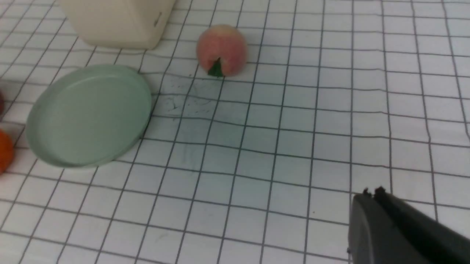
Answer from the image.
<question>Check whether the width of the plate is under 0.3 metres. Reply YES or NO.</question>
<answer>YES</answer>
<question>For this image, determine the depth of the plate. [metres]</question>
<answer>0.514</answer>
